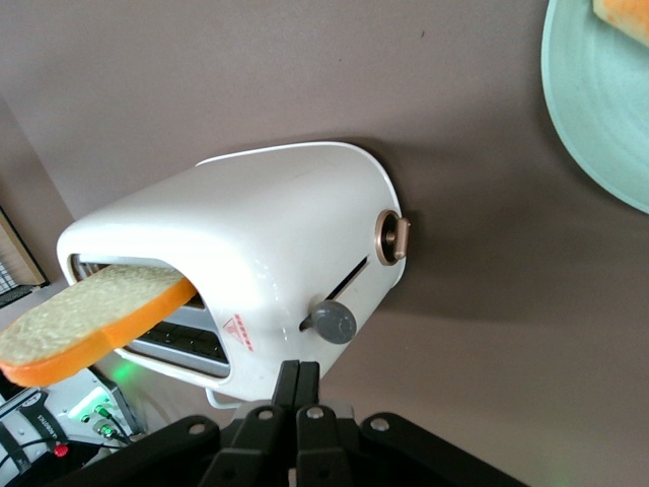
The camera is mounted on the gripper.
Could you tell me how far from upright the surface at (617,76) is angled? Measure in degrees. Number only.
88
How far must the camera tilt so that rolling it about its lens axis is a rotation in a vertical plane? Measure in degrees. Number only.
47
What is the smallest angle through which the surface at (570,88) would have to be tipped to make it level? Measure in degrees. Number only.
40
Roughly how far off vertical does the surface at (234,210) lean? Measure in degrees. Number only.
7
